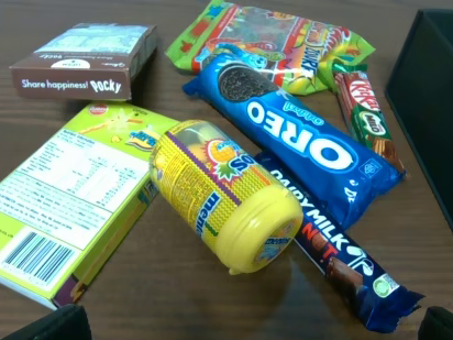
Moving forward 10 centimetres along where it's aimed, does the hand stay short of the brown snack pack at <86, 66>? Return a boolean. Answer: True
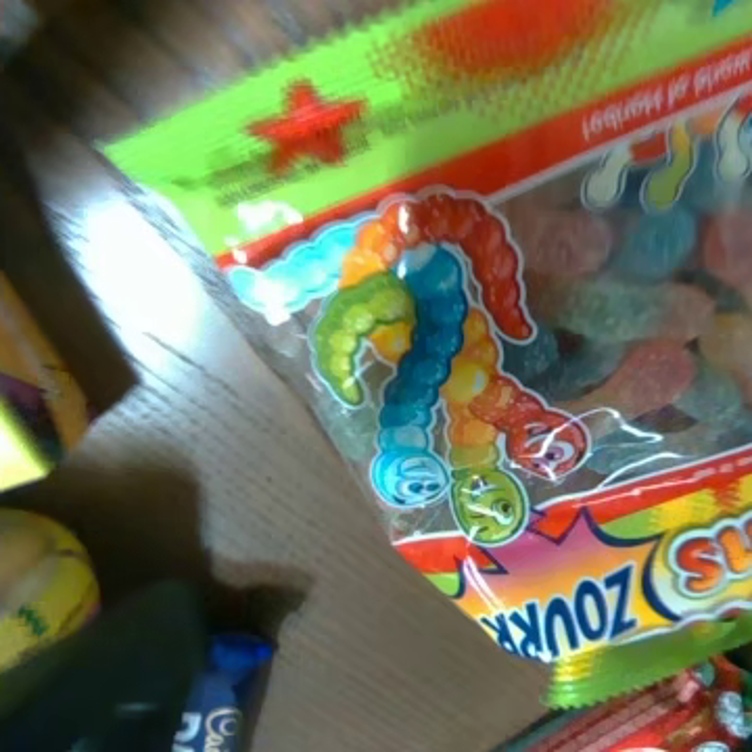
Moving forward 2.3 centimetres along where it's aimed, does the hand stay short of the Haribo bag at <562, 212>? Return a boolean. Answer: True
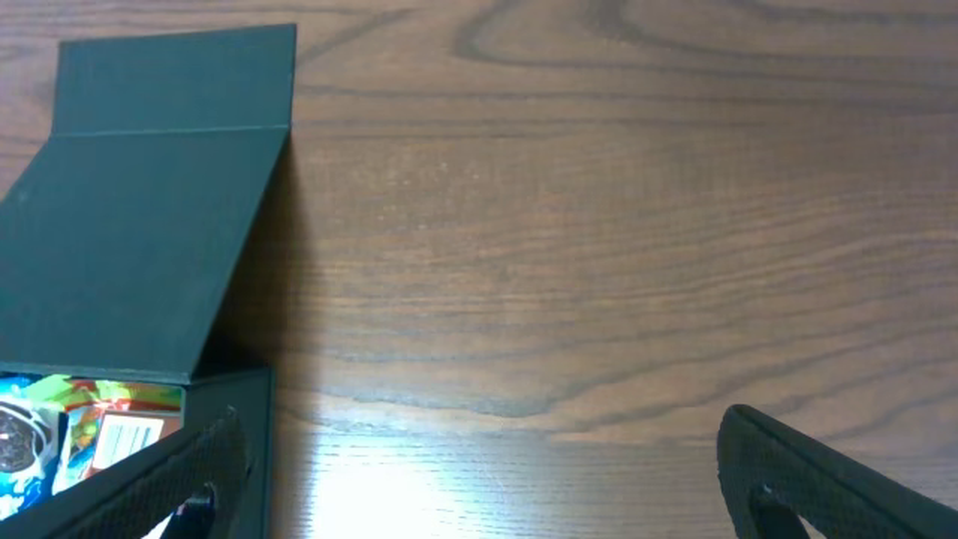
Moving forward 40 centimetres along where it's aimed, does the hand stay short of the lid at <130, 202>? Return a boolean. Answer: False
